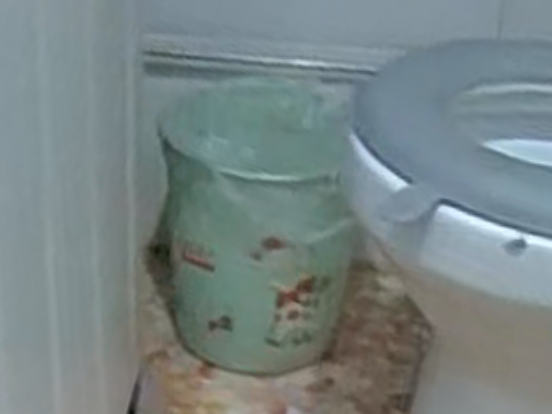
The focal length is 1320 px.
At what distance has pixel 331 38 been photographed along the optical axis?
1467 millimetres

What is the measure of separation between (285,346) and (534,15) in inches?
17.48

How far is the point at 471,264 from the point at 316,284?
368 millimetres

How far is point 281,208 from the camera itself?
4.068ft

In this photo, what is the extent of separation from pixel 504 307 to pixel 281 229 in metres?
0.341

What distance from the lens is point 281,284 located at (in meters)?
1.290

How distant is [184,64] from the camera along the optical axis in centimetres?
137.5

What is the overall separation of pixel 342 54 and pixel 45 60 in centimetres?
66.5

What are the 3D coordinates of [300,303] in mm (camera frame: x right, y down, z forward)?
(24, 95, 1303)

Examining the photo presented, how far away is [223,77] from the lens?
1.382 metres

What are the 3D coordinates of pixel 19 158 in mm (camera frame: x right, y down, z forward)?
(-146, -27, 749)

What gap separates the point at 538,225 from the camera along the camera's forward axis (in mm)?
895

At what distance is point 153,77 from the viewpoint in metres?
1.371

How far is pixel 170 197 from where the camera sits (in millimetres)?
1296

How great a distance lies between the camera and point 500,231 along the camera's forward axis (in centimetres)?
90.6

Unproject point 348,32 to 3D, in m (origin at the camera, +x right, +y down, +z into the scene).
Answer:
(0.080, -0.192, 1.456)

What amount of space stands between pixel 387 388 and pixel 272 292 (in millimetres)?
167
